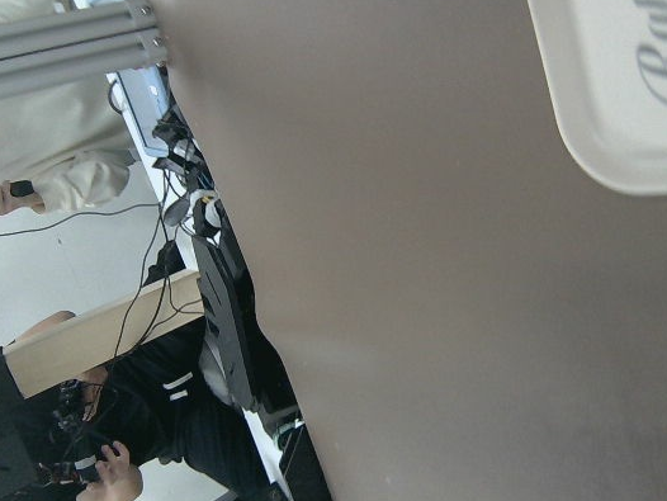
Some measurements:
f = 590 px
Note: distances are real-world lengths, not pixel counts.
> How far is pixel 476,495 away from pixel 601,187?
~0.305 m
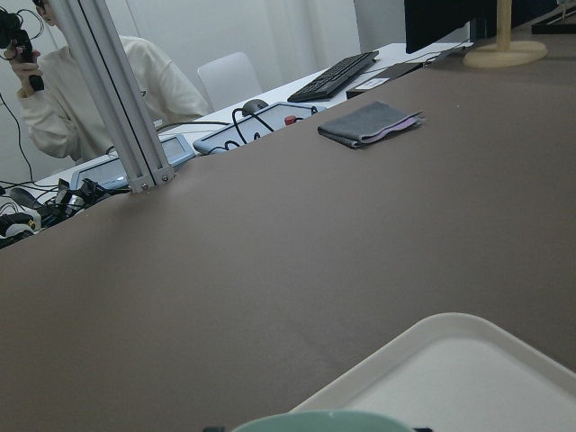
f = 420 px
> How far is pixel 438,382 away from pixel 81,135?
~1.499 m
